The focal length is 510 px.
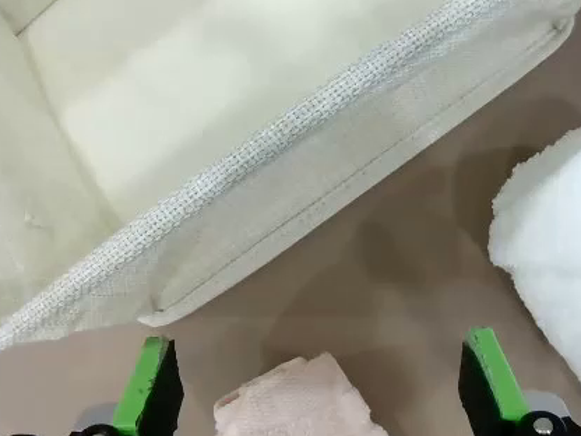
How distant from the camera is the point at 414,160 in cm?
24.1

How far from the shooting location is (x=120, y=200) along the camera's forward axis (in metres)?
0.26

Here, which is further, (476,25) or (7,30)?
(7,30)

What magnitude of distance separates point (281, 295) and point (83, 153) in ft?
0.44

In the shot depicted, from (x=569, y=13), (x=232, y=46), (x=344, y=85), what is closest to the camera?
(x=344, y=85)

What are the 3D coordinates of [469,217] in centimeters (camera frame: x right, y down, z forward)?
(8.6, 0.0, 23.5)

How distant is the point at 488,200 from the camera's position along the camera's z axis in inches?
9.22

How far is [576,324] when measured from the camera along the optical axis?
0.17 metres

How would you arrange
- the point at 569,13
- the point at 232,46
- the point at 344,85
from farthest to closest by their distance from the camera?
the point at 232,46 > the point at 569,13 > the point at 344,85

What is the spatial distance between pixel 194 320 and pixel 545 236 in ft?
0.56

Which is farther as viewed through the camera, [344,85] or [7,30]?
[7,30]

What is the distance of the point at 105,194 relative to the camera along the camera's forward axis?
0.859 ft

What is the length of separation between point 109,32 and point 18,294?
0.584ft

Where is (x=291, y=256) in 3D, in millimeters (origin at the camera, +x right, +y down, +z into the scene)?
(0, 19, 248)

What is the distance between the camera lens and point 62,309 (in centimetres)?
12.4

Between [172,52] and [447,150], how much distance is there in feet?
0.51

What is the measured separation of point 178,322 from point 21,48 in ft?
0.64

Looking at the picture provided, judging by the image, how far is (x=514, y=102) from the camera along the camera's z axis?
23.5 cm

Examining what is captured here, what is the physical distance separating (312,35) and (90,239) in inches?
5.90

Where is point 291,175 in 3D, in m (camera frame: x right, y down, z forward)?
(0.000, -0.013, 0.152)

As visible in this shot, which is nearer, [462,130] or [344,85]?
[344,85]

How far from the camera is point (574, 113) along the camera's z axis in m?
0.23

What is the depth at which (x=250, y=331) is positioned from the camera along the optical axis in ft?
0.82
